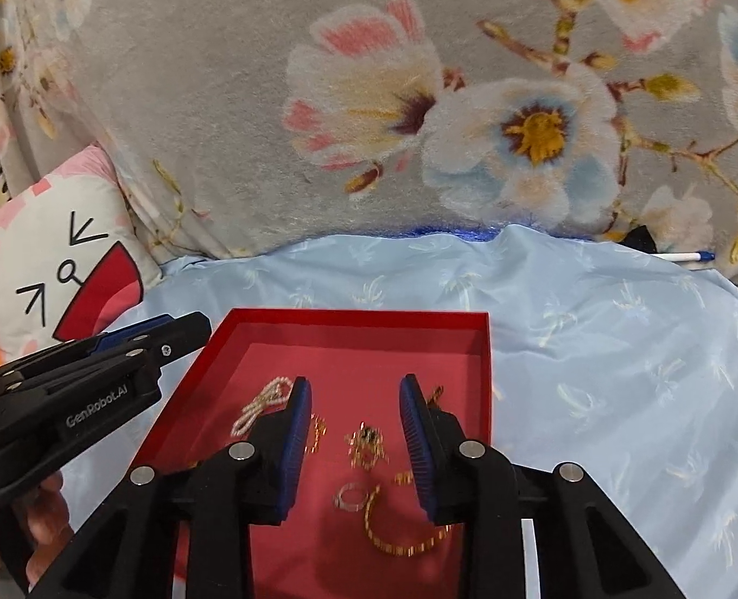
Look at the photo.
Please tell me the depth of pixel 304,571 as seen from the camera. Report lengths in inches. Depth: 6.3 in.
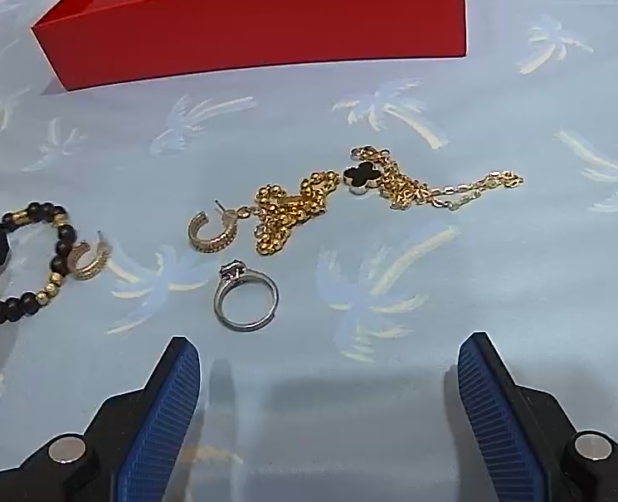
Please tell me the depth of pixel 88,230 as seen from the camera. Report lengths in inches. Depth: 7.7 in.
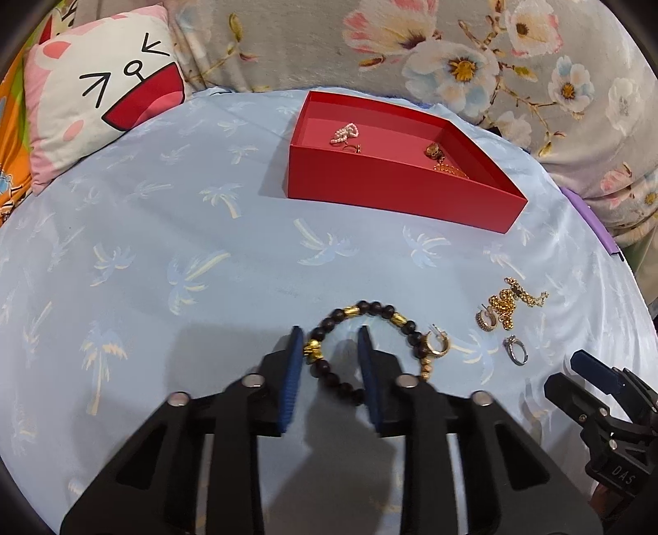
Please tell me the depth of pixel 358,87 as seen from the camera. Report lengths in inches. Depth: 17.5 in.
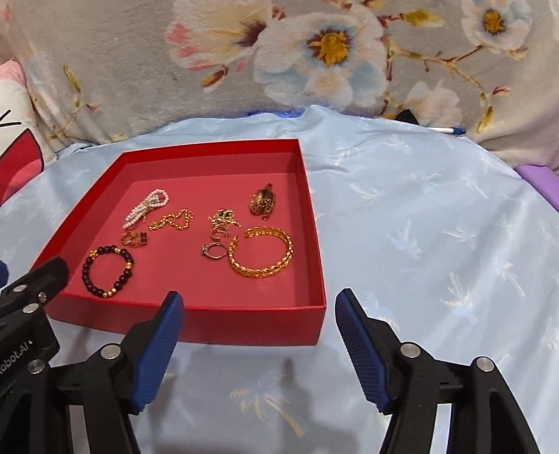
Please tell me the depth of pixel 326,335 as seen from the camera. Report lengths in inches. Depth: 7.4 in.
